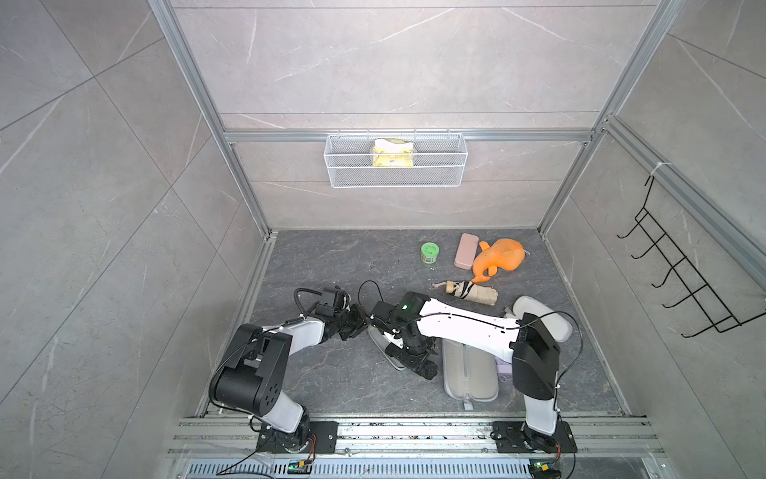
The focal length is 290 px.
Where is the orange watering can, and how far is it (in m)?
(508, 254), 1.056 m
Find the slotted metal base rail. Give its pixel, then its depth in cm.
(343, 448), 73.9 cm
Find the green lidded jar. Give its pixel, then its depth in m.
(430, 250), 1.102 m
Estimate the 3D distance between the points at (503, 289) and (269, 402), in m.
0.850
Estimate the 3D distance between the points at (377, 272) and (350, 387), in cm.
41.7
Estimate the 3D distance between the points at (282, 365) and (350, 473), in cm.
42.4
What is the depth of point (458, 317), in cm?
53.9
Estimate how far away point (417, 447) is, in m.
0.742
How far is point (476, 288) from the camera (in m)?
0.995
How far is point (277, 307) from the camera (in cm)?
100.3
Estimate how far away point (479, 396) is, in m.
0.814
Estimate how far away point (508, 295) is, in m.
1.032
